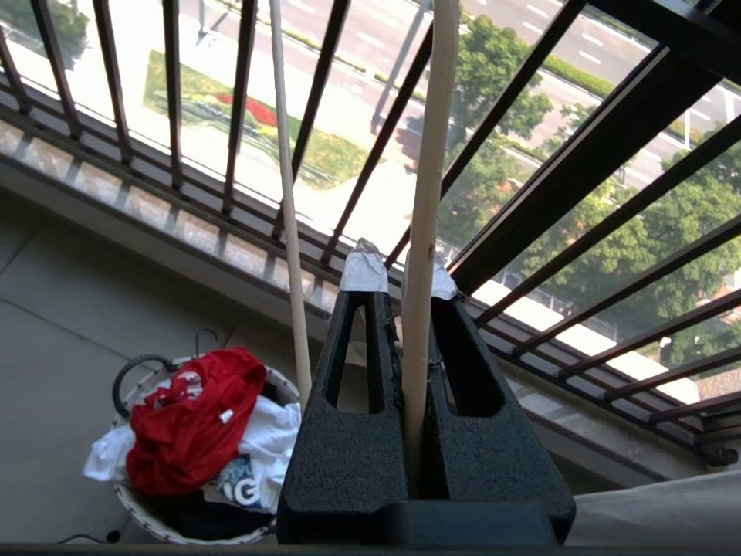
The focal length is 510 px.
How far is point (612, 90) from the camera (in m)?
0.637
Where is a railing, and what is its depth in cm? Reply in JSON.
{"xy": [529, 329], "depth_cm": 117.9}
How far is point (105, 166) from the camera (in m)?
1.142
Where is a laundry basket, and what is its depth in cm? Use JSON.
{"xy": [282, 392], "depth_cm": 100.6}
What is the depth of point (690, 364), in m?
1.014
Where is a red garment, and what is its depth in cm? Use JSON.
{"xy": [185, 445], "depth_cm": 82.7}
